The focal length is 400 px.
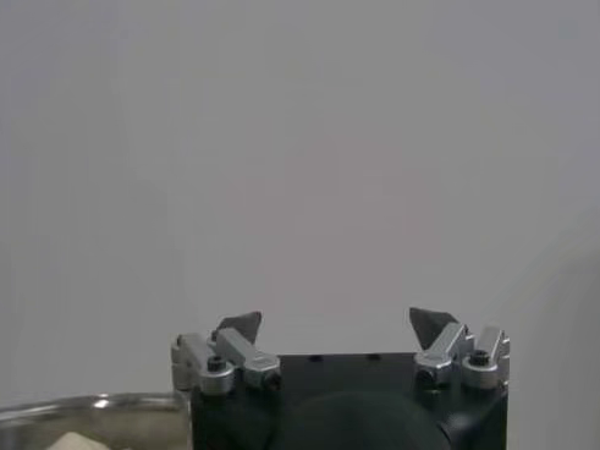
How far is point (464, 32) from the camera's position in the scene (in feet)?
2.37

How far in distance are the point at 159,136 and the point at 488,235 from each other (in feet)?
1.96

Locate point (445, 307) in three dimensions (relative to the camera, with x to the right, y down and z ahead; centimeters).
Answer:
(23.7, 13.4, 63.7)

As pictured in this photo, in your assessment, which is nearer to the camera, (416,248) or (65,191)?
(416,248)

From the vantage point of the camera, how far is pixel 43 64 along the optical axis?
2.569 ft

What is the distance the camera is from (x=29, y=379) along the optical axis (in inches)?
27.12

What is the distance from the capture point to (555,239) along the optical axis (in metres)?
0.64

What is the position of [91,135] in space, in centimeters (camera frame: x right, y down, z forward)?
(-37.5, -16.1, 75.0)

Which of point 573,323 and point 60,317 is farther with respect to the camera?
point 60,317

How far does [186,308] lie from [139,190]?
22.4 centimetres

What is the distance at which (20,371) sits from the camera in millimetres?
693

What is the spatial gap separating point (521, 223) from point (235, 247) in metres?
0.48

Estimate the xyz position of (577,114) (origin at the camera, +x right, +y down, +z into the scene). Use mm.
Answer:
(492, -196, 680)

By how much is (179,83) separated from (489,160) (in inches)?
22.54

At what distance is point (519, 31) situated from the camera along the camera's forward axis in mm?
715

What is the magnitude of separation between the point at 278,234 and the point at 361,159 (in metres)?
0.19

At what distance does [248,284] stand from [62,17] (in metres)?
0.62

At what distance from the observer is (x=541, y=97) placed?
0.69 metres

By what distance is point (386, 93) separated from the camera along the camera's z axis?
2.348 ft

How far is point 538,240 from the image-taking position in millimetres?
643
